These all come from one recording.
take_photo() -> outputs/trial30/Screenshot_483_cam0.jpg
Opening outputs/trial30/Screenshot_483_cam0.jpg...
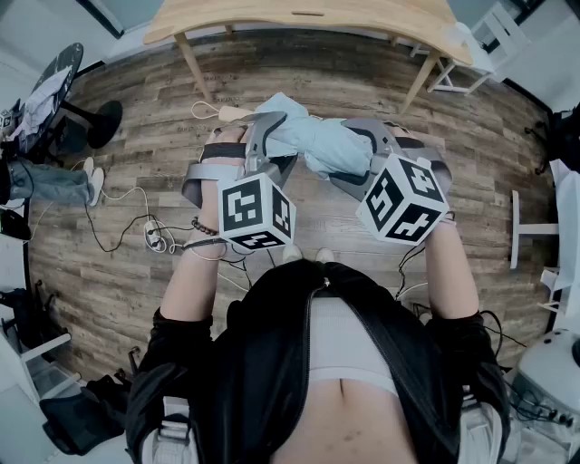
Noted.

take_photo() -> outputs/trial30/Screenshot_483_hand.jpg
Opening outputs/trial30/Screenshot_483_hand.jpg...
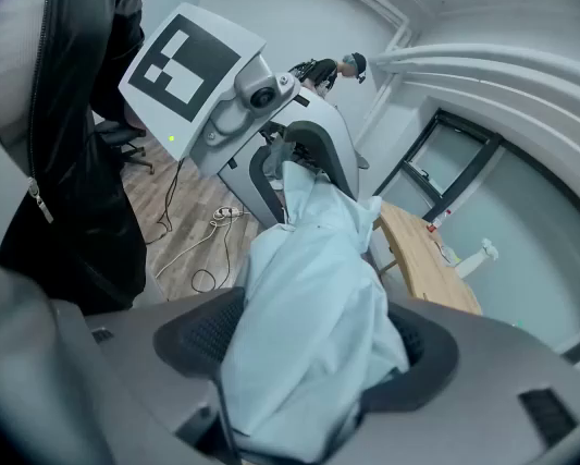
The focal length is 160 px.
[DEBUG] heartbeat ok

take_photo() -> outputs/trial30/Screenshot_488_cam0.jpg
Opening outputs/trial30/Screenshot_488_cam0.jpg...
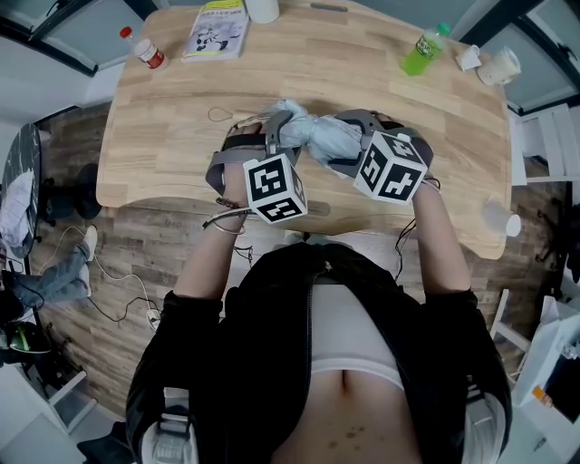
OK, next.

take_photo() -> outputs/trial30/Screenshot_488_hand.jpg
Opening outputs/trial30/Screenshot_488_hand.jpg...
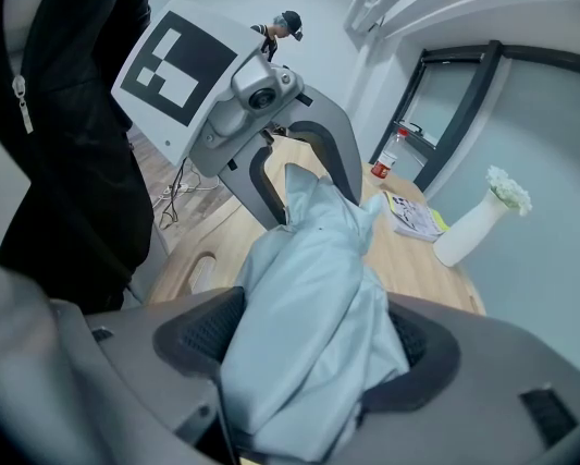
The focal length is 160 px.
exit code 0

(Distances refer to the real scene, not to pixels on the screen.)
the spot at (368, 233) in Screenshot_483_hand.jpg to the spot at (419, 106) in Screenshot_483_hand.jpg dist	218.4 centimetres.
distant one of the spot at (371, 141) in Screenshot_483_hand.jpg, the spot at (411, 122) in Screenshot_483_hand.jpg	The spot at (371, 141) in Screenshot_483_hand.jpg.
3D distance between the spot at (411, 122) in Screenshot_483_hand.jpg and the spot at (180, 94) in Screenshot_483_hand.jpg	219.8 centimetres.
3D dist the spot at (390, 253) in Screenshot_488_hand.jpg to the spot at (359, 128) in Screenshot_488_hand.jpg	167.1 centimetres.
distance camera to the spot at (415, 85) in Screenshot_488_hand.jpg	84.9 centimetres.
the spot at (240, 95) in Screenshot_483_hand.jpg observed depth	8.8 centimetres.
